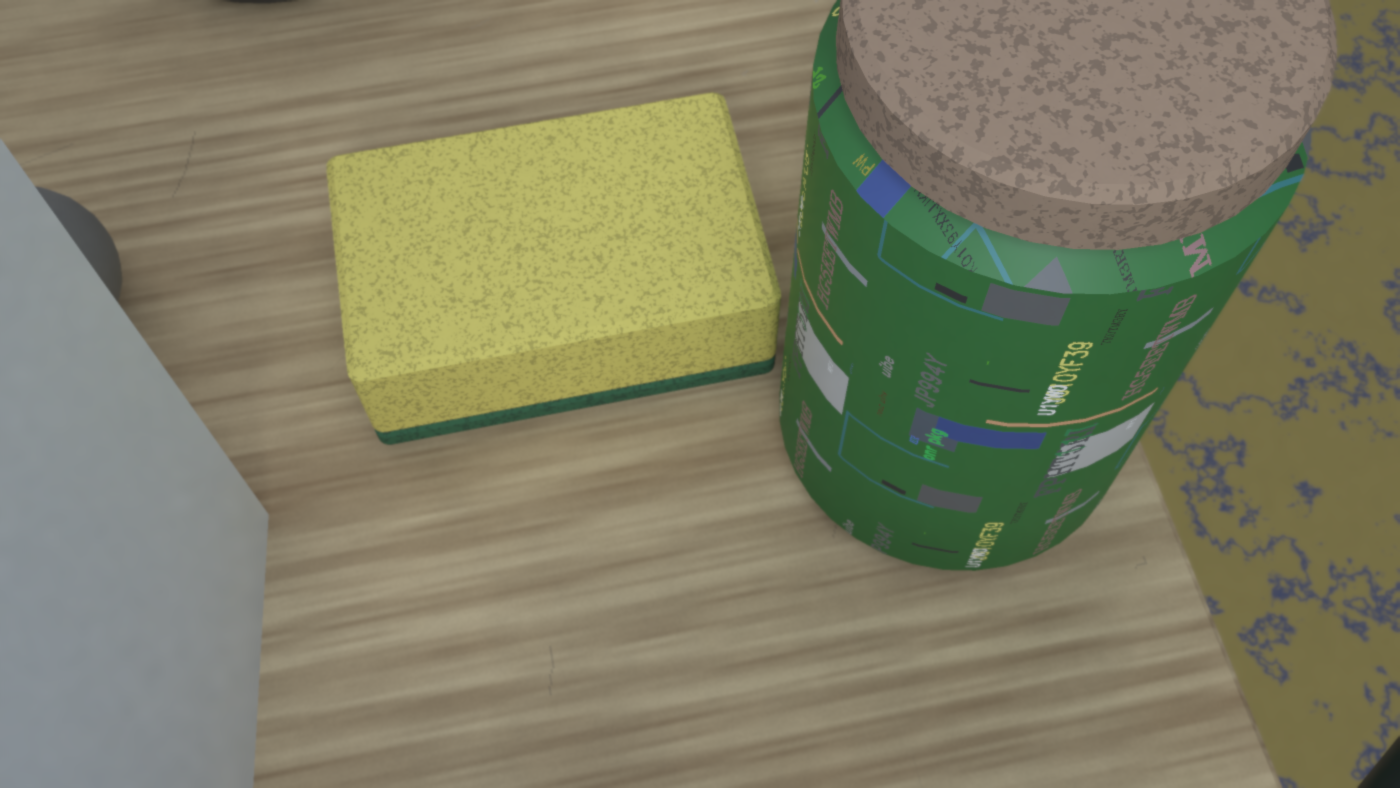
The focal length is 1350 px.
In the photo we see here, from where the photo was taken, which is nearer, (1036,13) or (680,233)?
(1036,13)

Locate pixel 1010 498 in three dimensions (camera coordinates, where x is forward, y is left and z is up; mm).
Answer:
(269, -62, -21)

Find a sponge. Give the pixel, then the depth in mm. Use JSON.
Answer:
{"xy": [550, 267], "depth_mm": 309}

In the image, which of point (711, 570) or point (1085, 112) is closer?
point (1085, 112)

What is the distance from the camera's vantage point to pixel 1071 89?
19.6 centimetres

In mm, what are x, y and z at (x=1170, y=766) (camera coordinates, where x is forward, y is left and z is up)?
(289, -101, -80)

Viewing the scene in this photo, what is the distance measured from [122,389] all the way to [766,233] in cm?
17.4

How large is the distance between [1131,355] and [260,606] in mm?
197

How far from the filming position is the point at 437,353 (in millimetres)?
298

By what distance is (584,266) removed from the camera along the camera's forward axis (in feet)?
1.015

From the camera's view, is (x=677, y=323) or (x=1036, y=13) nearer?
(x=1036, y=13)

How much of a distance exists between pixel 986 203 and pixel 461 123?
21.3 cm

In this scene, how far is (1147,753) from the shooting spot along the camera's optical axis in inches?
11.43

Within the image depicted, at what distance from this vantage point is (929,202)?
0.675 ft

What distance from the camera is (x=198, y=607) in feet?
0.864

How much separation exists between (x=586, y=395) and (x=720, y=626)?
65 mm

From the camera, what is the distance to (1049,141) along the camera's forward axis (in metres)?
0.192

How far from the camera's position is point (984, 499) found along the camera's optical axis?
10.62 inches
